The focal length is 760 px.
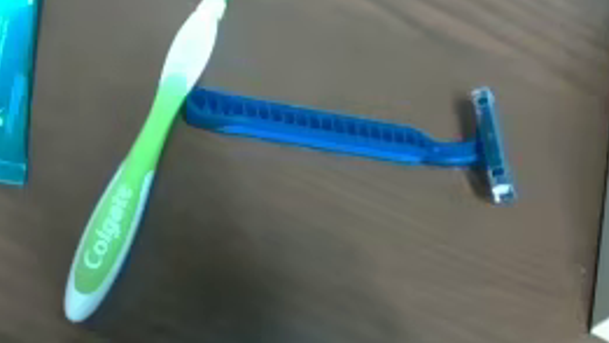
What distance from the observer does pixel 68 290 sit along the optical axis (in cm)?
20.0

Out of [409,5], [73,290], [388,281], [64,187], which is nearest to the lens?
[73,290]

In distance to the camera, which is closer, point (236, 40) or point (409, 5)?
point (236, 40)

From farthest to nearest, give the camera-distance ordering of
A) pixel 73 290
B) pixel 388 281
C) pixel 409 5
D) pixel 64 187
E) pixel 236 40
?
pixel 409 5
pixel 236 40
pixel 388 281
pixel 64 187
pixel 73 290

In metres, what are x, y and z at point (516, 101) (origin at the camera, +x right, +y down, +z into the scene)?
(0.084, -0.028, 0.305)

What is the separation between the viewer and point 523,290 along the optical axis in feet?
0.846

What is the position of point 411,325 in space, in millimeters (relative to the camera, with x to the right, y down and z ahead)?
(33, 47, 237)

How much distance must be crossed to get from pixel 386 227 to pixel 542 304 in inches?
2.30

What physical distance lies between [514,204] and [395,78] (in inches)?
2.51

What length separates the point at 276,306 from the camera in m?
0.225

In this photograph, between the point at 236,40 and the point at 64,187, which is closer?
the point at 64,187

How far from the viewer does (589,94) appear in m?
0.323

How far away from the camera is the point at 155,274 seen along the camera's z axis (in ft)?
0.714

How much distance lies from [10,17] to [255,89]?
0.084m

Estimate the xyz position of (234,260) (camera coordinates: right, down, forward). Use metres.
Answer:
(-0.021, 0.026, 0.228)

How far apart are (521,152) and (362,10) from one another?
0.273 ft

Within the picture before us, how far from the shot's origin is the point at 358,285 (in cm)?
23.8

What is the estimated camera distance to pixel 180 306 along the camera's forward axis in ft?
0.706

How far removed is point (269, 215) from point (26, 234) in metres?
0.073

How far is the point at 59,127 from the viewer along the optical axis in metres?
0.232

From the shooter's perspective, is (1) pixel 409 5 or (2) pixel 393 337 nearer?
(2) pixel 393 337

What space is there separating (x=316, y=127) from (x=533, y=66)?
11.5 cm

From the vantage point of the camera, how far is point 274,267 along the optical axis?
23.1 cm
